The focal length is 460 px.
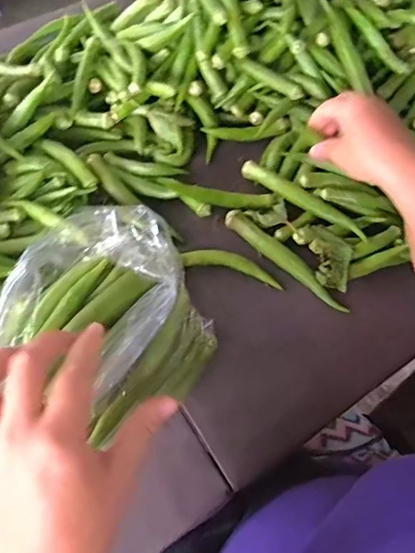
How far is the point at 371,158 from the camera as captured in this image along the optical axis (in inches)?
17.38

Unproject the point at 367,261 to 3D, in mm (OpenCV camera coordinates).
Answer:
(177, -17, 513)

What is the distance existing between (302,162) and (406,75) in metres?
0.16

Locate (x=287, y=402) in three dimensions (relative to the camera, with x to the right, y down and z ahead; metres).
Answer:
(0.084, 0.132, 0.490)

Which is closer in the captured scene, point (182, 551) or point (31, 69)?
point (182, 551)

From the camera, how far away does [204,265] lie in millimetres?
527

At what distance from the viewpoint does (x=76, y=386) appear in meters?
0.26

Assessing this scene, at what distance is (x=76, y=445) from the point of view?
23.6 centimetres

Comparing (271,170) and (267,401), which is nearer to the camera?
(267,401)

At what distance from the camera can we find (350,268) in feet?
1.70

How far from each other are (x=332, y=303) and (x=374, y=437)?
0.21 m

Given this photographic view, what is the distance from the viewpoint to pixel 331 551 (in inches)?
12.79

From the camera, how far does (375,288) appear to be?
50.5cm

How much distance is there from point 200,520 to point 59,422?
0.828 ft

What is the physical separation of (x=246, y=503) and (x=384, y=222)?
0.34m

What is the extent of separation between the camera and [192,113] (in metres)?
0.62

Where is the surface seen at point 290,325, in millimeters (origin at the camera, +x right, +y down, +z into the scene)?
(92, 54, 519)

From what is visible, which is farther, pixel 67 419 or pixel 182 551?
pixel 182 551

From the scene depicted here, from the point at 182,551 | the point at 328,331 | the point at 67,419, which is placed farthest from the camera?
the point at 328,331

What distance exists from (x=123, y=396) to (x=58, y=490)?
0.335 feet

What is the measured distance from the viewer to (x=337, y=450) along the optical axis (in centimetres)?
56.8

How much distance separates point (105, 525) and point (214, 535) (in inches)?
10.08

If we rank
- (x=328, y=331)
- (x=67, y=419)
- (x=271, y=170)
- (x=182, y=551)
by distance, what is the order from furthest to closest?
(x=271, y=170) > (x=328, y=331) > (x=182, y=551) > (x=67, y=419)
